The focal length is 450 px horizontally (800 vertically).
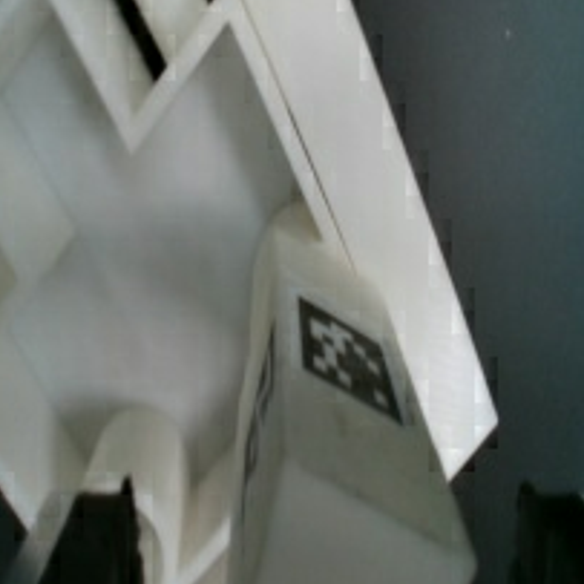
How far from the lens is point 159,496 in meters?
0.14

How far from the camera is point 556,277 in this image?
0.517 feet

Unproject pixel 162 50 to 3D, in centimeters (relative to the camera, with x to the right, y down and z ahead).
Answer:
(-3.4, -3.5, 11.9)

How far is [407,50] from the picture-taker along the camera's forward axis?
0.14 metres

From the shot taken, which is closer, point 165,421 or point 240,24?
point 240,24

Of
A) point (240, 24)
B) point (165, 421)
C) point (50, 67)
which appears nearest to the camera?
point (240, 24)

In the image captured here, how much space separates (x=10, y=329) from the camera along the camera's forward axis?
5.62 inches

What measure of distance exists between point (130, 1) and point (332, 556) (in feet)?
0.35

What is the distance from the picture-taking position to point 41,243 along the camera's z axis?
0.13m

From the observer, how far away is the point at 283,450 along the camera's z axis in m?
0.06

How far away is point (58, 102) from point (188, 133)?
36mm

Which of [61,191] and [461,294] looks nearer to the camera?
[61,191]

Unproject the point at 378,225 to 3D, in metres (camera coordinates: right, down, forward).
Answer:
(0.023, -0.010, 0.119)

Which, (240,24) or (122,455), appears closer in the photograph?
(240,24)

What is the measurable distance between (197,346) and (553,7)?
0.13 meters

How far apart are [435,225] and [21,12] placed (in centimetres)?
12.3

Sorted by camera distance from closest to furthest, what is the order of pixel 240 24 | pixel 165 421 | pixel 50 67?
pixel 240 24 → pixel 50 67 → pixel 165 421

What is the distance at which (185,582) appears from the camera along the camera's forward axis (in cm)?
14.0

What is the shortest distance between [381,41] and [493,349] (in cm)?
7.4

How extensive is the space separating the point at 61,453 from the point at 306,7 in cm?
11.1

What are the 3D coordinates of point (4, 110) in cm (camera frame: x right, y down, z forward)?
(-8.2, -2.9, 12.9)

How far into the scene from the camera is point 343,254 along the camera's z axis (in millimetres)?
121

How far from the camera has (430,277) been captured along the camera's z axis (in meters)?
0.12
